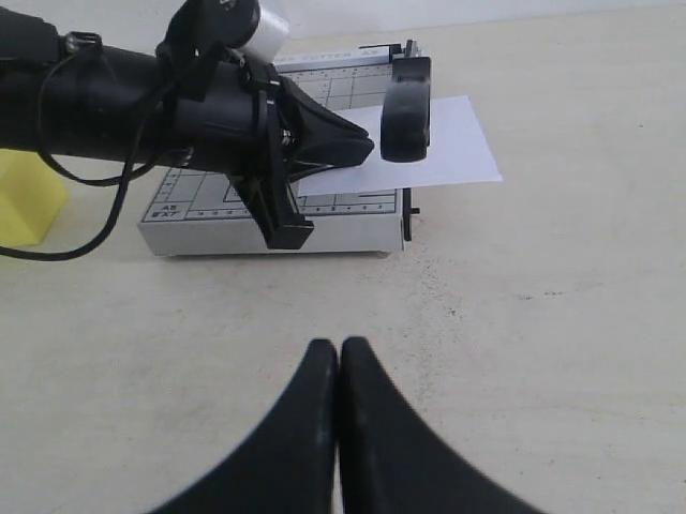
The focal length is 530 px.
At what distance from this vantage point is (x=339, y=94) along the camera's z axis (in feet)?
1.468

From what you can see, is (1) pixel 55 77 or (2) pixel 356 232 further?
(2) pixel 356 232

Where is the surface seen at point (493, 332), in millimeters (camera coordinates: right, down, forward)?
(86, 56, 301)

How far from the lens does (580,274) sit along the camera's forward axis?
0.322 meters

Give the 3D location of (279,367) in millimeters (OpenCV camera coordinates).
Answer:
(-36, 77, 302)

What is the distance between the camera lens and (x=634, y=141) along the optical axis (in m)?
0.407

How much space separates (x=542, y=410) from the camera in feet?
0.867

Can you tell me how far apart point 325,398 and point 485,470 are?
0.192 meters

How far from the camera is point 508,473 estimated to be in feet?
0.805

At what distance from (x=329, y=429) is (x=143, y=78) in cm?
21.4

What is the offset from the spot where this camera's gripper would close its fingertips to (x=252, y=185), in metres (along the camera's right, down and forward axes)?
(-0.047, -0.058, 0.162)

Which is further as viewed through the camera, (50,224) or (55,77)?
(50,224)

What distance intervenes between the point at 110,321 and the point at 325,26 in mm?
429

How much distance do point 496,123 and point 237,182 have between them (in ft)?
0.828

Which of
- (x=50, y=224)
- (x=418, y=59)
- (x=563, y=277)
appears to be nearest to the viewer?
(x=418, y=59)

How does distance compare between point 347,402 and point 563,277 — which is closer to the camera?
point 347,402

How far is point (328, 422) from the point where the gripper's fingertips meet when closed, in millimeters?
37

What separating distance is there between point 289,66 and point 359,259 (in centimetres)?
22.6

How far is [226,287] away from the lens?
35.4 cm

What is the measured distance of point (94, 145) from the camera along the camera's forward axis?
9.71 inches

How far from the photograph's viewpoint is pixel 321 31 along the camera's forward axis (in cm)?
62.7

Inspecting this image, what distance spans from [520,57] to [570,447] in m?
0.397

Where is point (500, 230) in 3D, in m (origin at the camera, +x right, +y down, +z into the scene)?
(0.107, -0.002, 0.358)

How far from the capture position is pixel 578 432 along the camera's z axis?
255 millimetres

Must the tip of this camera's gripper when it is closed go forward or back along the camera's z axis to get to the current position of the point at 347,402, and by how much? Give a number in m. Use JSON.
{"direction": "back", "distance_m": 0.028}

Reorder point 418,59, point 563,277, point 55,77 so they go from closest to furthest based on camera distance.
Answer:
point 55,77 → point 418,59 → point 563,277

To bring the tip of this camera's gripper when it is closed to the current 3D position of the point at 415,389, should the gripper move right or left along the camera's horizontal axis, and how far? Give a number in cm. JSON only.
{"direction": "right", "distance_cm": 4.0}
